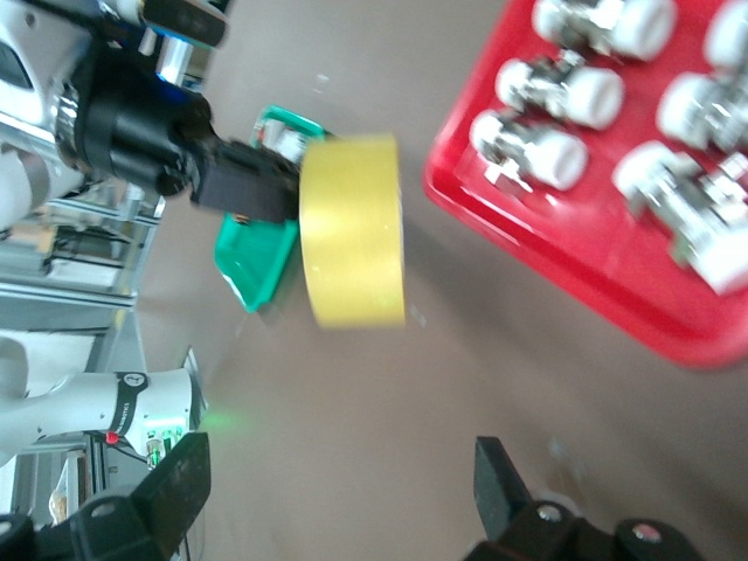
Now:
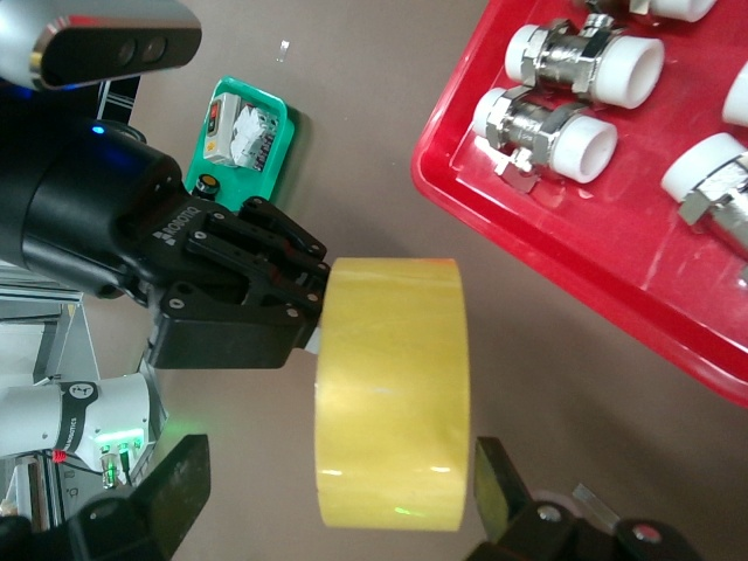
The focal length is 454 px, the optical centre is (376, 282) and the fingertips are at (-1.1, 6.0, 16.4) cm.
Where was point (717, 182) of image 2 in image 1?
[651, 180]
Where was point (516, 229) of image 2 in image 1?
[504, 226]
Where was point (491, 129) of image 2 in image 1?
[485, 145]
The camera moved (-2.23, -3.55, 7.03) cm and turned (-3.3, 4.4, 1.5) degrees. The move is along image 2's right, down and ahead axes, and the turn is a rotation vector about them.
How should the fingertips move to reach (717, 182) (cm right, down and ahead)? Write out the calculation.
Same point in image 1: (651, 180)
Lens distortion: small
Without the rotation = (651, 180) rotated by (3.3, -4.4, -1.5) degrees = (606, 150)
Parallax in x = 606 - 717 = -111 px
Pixels from centre = 606 - 376 = 230 px
Depth = (focal length · move right - pixels from centre · move ahead) / parallax = (454 · (-2.23) - 230 · 7.03) / (-111) = (-1012.42 - 1616.9) / (-111) = -2629.32 / (-111) = 23.7 cm
Right of the camera ≈ 18.0 cm
Down from the camera ≈ -5.3 cm
From the fingertips = (right, down, depth) - fingertips = (18.0, -5.3, 23.7) - (-1.1, 6.0, 16.4) = (19.1, -11.3, 7.3) cm
Between the fingers? no
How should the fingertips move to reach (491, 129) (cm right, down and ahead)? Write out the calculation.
Same point in image 1: (485, 145)
Lens distortion: small
Without the rotation = (485, 145) rotated by (3.3, -4.4, -1.5) degrees = (446, 116)
Parallax in x = 446 - 491 = -45 px
Pixels from centre = 446 - 376 = 70 px
Depth = (focal length · move right - pixels from centre · move ahead) / parallax = (454 · (-2.23) - 70 · 7.03) / (-45) = (-1012.42 - 492.1) / (-45) = -1504.52 / (-45) = 33.4 cm
Right of the camera = (x - centre x) · depth / focal length = (491 - 376) · 33.4 / 454 = 8.5 cm
Down from the camera = (y - centre y) · depth / focal length = (129 - 282) · 33.4 / 454 = -11.3 cm
From the fingertips = (right, down, depth) - fingertips = (8.5, -11.3, 33.4) - (-1.1, 6.0, 16.4) = (9.6, -17.3, 17.0) cm
Between the fingers? no
